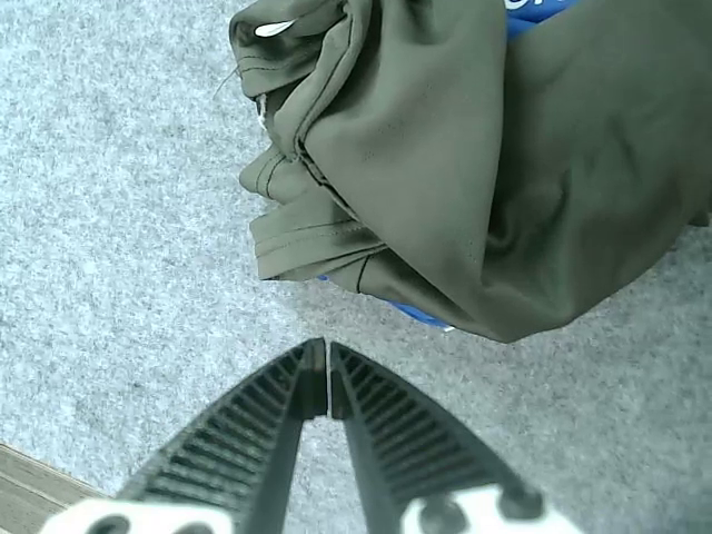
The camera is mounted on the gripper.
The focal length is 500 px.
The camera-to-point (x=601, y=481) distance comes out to 251 mm.
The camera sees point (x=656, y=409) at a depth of 244 mm.
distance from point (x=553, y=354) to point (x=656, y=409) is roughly 53 mm
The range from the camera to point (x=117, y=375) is 316 mm.
